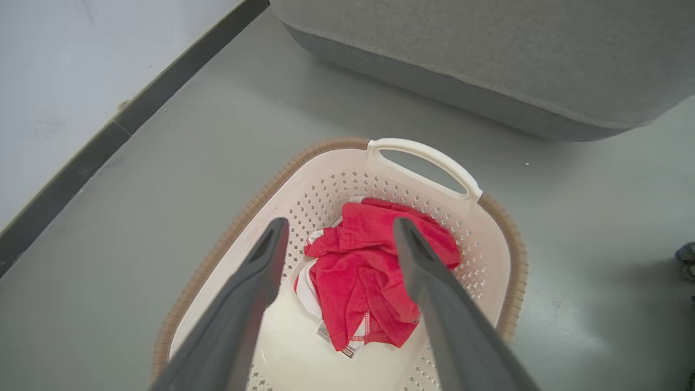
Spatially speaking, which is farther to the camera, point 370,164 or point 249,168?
point 249,168

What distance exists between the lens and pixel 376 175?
31.4 cm

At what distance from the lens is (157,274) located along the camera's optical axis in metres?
0.421

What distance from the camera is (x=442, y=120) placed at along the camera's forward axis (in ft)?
1.619

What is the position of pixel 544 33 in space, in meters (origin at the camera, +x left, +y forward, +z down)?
(-0.205, 0.263, -0.180)

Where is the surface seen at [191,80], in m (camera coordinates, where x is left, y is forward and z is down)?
(0.362, 0.597, -0.291)

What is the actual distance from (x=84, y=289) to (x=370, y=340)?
0.481 m

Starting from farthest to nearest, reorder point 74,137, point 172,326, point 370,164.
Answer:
1. point 74,137
2. point 370,164
3. point 172,326

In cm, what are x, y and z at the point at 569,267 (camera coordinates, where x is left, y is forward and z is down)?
(-32.9, 37.8, 9.1)

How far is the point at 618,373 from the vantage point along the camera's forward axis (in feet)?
1.050

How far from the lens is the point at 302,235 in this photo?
36.3 centimetres

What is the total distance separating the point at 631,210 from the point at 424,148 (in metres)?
0.423

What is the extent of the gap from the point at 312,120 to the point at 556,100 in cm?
38.9

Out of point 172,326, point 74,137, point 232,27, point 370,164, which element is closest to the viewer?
point 172,326

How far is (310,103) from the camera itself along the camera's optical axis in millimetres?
542

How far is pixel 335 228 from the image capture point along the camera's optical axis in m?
0.372

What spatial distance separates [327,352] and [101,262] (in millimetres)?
420

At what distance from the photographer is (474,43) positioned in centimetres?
30.8

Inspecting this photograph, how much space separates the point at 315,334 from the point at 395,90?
0.463 meters

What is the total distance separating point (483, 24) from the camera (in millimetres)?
287

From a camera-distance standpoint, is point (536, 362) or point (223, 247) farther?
point (536, 362)

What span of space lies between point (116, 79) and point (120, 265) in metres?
0.351
